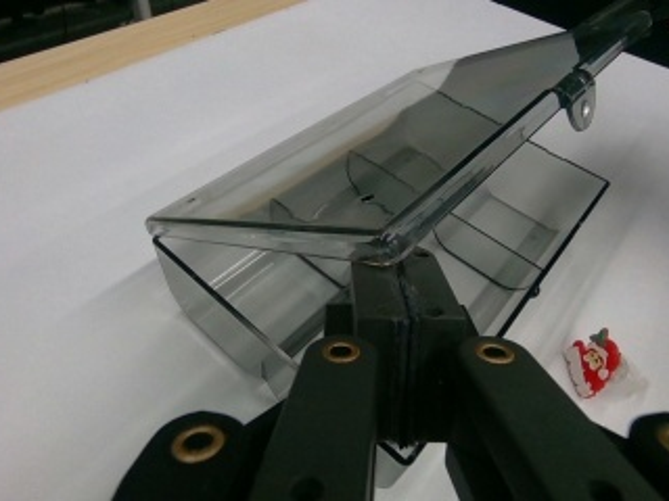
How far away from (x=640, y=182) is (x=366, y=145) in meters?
0.196

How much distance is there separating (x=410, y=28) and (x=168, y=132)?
257 millimetres

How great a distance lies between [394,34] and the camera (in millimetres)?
410

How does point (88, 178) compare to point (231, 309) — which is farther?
point (88, 178)

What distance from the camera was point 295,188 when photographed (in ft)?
0.768

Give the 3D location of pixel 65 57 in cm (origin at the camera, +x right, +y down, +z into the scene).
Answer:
(-22.1, -15.9, 37.8)

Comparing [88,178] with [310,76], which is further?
[310,76]

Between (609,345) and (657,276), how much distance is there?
9.2 centimetres

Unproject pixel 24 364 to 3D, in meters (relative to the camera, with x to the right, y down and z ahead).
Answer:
(-0.126, 0.046, 0.187)

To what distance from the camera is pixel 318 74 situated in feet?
1.162

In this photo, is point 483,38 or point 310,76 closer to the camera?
point 310,76

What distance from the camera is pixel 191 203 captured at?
0.652 ft

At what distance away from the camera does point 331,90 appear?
1.113 ft

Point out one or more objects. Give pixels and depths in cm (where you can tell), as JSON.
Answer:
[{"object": "small red-and-white Santa charm", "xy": [594, 364], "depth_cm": 19.0}, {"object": "smoked clear box", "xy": [366, 197]}]

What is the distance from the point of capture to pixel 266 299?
21.6 cm

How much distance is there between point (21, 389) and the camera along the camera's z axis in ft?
0.594

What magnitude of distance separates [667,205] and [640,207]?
0.069 ft

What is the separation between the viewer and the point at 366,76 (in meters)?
0.358
